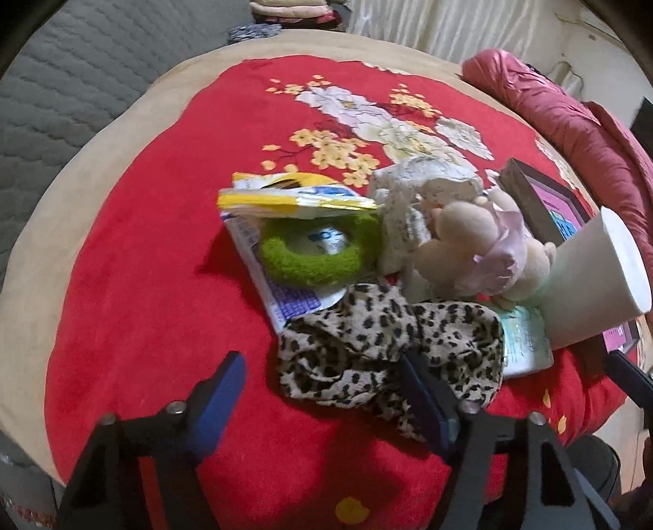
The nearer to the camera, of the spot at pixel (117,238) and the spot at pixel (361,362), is the spot at pixel (361,362).
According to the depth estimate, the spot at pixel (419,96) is 0.415 m from the camera.
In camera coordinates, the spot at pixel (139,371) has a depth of 0.107 m.
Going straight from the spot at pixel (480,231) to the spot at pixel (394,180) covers 0.049 m.
